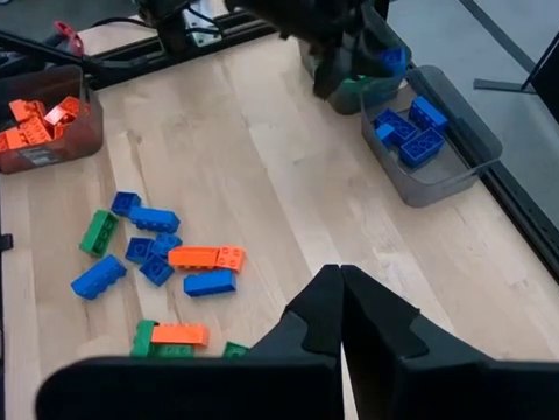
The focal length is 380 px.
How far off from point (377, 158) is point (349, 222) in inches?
4.68

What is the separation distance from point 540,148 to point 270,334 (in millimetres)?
1824

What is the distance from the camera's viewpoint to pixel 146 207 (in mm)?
608

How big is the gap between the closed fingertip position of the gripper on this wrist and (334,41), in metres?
0.394

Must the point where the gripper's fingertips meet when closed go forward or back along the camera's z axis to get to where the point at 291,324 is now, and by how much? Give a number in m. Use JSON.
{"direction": "back", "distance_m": 0.040}

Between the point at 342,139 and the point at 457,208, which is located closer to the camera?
the point at 457,208

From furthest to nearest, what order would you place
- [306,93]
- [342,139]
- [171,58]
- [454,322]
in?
[171,58] → [306,93] → [342,139] → [454,322]

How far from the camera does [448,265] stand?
1.665ft

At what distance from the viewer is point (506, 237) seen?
51.5 cm

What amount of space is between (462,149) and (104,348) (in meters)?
0.588

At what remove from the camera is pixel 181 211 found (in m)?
0.596

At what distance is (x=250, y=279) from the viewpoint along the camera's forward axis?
532 mm

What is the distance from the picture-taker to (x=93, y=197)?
2.059ft

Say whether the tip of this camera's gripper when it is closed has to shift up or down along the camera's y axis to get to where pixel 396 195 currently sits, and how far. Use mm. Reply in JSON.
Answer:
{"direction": "up", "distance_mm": 41}

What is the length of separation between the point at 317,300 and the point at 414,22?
7.355 ft

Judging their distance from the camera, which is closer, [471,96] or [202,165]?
[202,165]

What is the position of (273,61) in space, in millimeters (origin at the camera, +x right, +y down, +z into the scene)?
(-11, -286, 732)

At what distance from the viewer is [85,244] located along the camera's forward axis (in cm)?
55.5

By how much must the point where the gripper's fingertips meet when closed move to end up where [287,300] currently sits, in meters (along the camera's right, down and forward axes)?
(-0.008, 0.103, 0.405)

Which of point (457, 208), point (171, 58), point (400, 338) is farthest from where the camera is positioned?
point (171, 58)

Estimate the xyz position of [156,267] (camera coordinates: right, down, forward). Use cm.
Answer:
(-17.0, 8.0, 53.8)

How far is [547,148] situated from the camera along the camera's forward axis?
1.492 meters

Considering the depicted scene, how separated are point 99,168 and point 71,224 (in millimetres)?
105

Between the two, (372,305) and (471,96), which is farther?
(471,96)

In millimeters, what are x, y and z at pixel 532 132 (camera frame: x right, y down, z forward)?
(1087, -333, 1540)

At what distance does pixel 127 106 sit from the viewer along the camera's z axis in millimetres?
717

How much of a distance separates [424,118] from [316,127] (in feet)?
0.583
